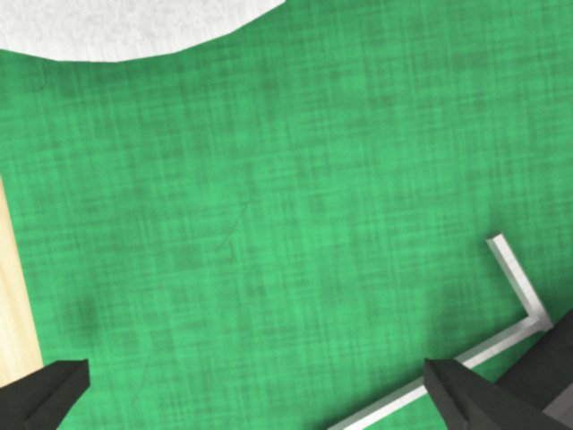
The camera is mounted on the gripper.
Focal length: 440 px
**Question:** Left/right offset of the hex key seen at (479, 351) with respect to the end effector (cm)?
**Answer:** 6 cm right

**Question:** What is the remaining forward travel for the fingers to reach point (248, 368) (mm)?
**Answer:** ~5 mm

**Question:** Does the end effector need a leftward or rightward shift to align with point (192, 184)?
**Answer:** left

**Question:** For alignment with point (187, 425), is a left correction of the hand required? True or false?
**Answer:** true

